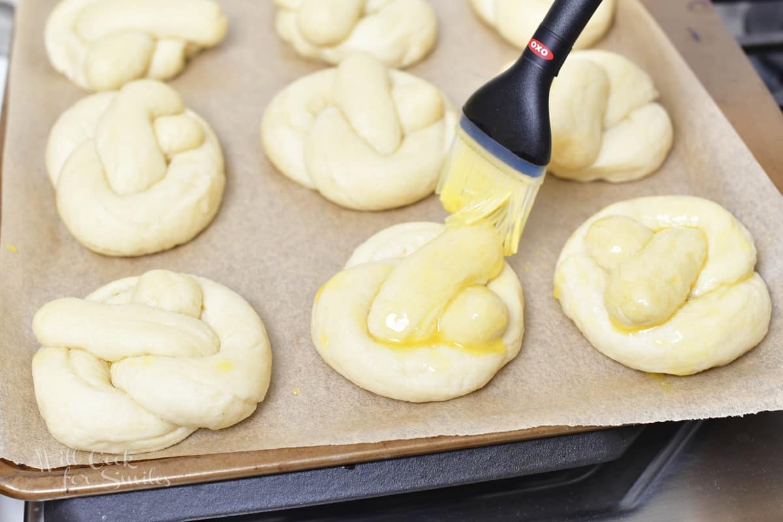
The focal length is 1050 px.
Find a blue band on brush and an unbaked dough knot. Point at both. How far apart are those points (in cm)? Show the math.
Blue band on brush: pixel (500, 150), depth ≈ 44.1 cm
Unbaked dough knot: pixel (148, 364), depth ≈ 41.0 cm
Offset across the image ≈ 16.5 cm
Depth offset = 44.1 - 41.0 = 3.1 cm
Distance = √(offset across the image² + depth offset²) = √(16.5² + 3.1²) = 16.8 cm
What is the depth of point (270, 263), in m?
0.487
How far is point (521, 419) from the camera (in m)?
0.417
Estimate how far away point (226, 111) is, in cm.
55.5
